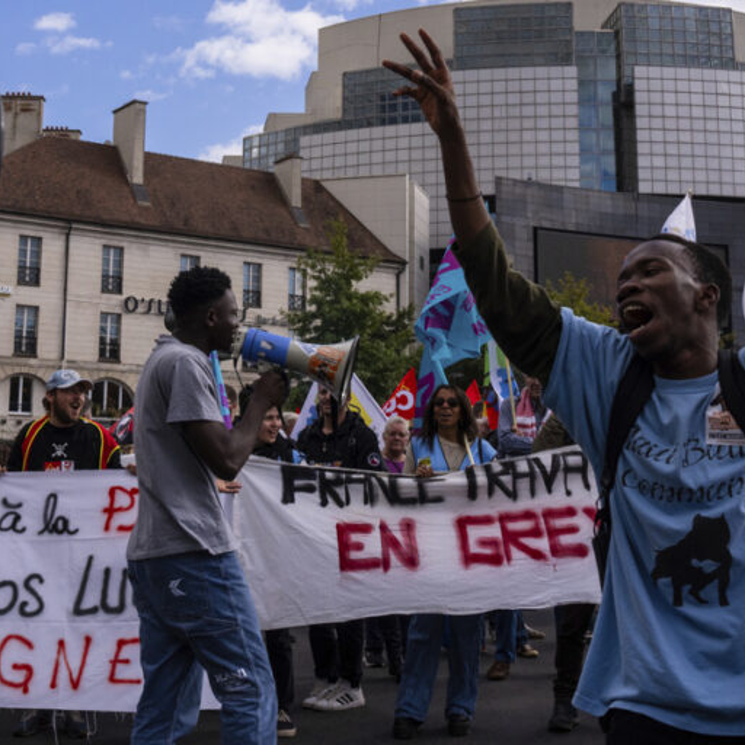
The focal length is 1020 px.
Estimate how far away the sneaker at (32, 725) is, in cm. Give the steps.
Edges: (15, 730), (49, 730)
Real span parallel to the image plane ~ 20.1 cm
Span in the image = 49 - 15 = 34 px
Depth = focal length * real span / span in the image = 1020 * 20.1 / 34 = 603.0 cm
